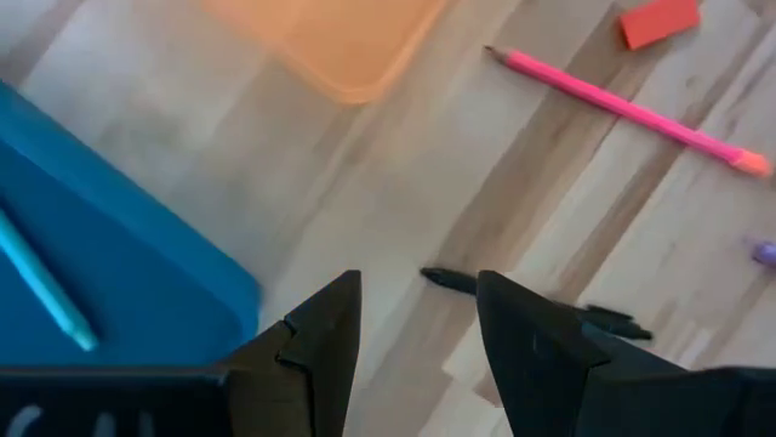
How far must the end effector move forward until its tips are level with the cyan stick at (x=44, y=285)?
Approx. 76 mm.
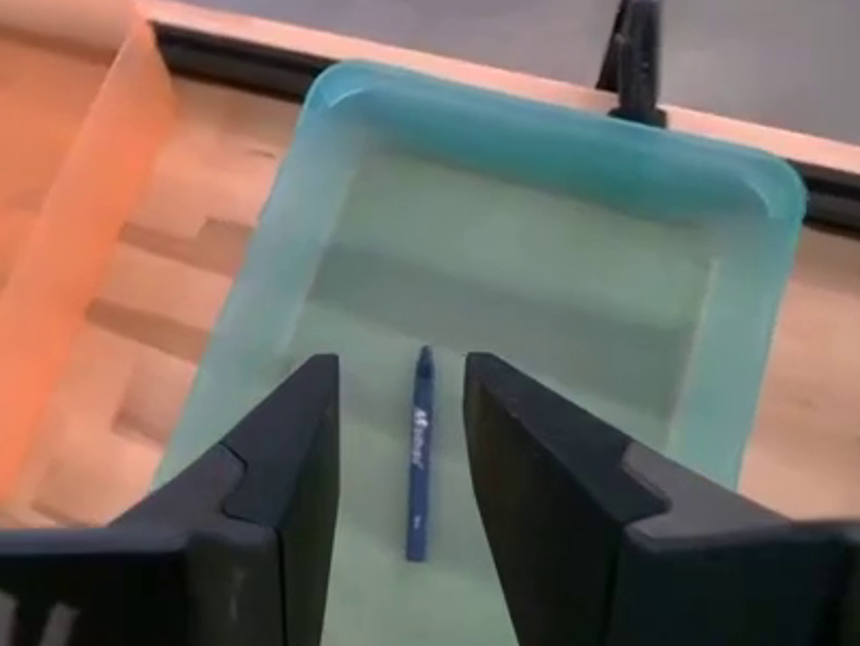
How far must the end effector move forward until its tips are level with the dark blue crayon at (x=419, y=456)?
Approx. 152 mm.
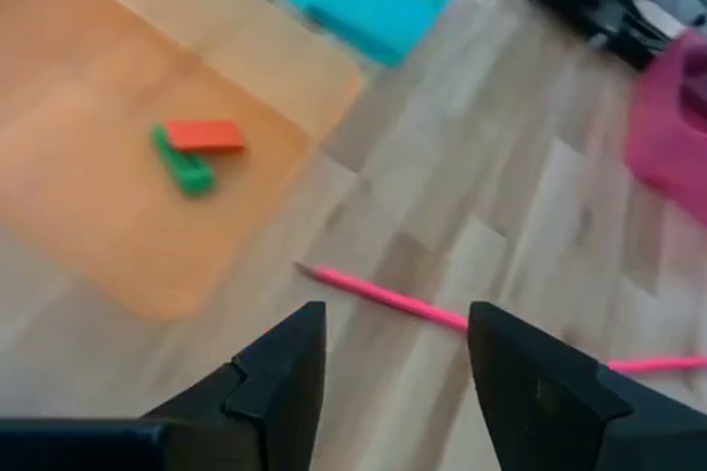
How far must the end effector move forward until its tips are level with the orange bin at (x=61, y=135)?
Approx. 185 mm.
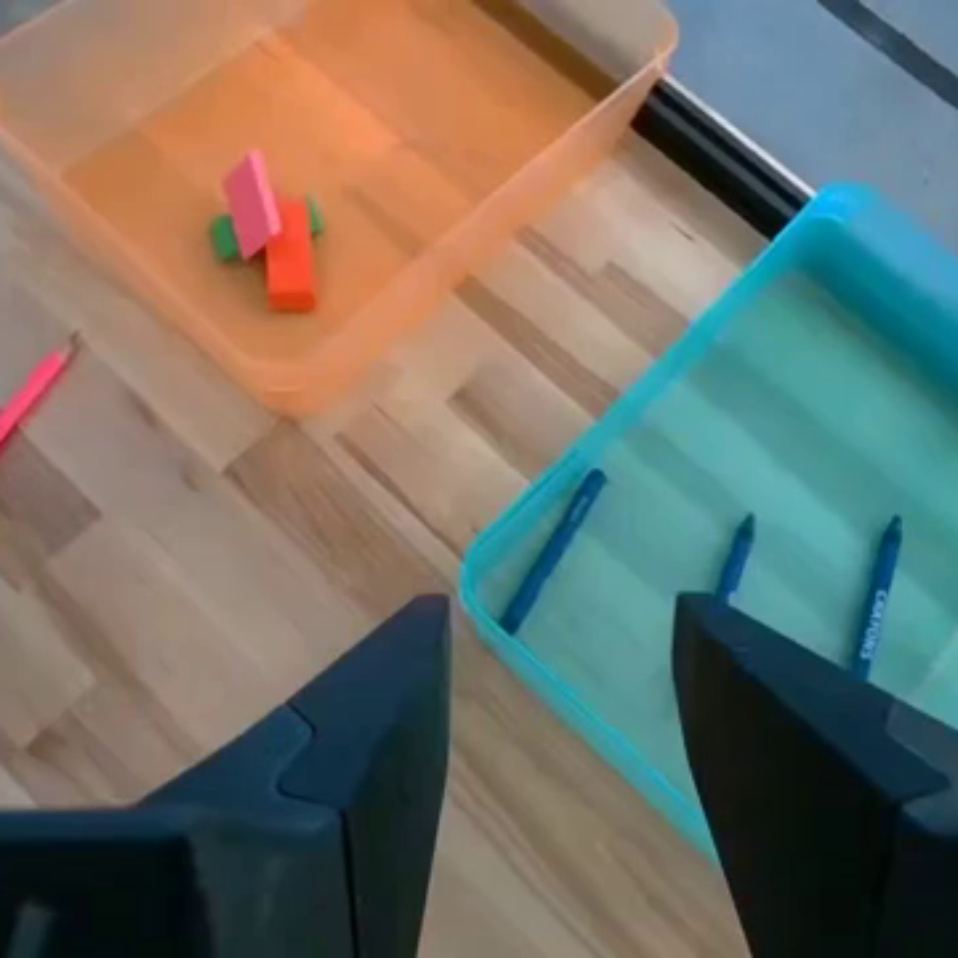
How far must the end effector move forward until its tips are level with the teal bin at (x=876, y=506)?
Approx. 274 mm.
